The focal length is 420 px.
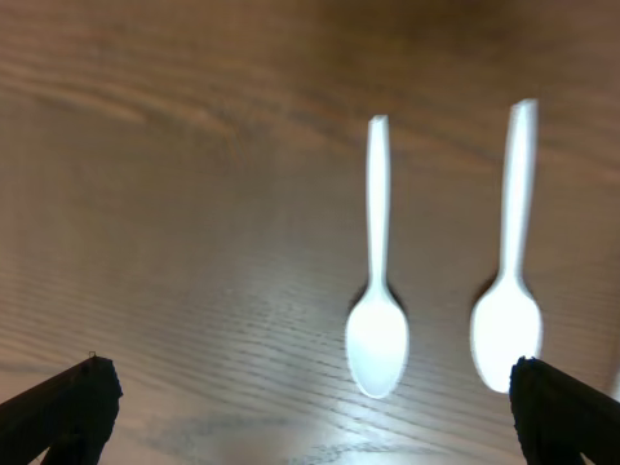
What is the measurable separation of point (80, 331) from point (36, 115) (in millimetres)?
149

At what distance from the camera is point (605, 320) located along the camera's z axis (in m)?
0.249

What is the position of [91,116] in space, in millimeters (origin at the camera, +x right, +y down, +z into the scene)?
(-143, -75, 271)

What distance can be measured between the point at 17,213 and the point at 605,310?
384mm

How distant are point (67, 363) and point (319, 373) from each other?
180 millimetres

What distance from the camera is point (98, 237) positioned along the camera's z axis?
28.1cm

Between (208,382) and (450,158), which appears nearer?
(450,158)

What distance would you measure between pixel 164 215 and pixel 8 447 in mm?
219

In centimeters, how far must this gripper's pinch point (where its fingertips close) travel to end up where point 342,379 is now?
18.9

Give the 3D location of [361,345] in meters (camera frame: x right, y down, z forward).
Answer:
(0.032, 0.072, 0.266)

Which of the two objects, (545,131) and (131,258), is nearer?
(545,131)

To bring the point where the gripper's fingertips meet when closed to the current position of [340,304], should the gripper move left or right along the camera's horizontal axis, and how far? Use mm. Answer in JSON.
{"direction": "right", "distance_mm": 20}

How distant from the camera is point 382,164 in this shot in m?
0.253

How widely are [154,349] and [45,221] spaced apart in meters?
0.115

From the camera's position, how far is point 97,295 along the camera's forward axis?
286 millimetres

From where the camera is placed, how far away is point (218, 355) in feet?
0.921

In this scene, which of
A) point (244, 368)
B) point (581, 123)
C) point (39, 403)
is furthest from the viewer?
point (244, 368)

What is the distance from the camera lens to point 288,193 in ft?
0.860

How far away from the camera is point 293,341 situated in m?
0.273

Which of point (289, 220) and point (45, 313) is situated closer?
point (289, 220)

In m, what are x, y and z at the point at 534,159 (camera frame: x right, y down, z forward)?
(0.130, -0.042, 0.243)

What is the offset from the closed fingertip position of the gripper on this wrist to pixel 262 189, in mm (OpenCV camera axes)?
(-28, -61, 168)

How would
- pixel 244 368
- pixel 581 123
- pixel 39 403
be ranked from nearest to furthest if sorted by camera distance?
pixel 39 403, pixel 581 123, pixel 244 368

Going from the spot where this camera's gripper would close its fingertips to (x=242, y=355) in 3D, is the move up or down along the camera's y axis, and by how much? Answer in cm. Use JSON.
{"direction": "down", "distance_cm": 4.8}

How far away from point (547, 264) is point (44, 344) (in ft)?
1.113

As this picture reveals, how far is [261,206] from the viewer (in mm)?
265

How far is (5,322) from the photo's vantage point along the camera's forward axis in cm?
29.7
